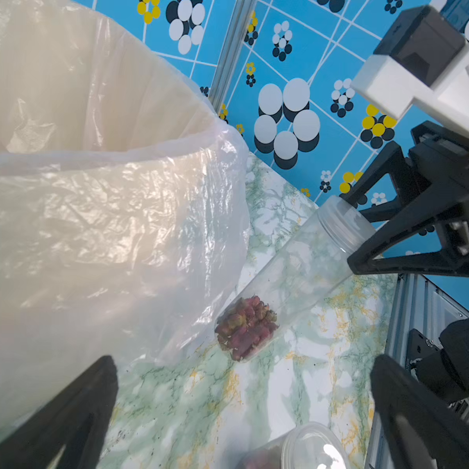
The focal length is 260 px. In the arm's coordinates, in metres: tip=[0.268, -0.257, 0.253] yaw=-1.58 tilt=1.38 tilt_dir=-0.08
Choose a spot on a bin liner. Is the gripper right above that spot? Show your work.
Bin liner: at (54, 228)
Going straight down, the gripper lands: below the image
Offset right in the image: about -0.073 m
Offset up in the image: about 0.024 m
Image right, in the arm's axes = (cos(yaw), sin(yaw)) = (cos(-1.58), sin(-1.58)) = (-0.009, -1.000)
Image up, in the arm's axes = (-sin(yaw), cos(yaw)) = (1.000, -0.009)
Move = offset right * image right + offset up * image up = -0.073 * (-0.009, -1.000) + 0.024 * (1.000, -0.009) = (0.025, 0.073) m
Goal = tip + move = (0.268, -0.257) + (0.025, 0.073) = (0.293, -0.184) m
Distance to move = sqrt(0.025^2 + 0.073^2) = 0.077 m
Lined up (within 0.02 m)? 0.077 >= 0.02, so no
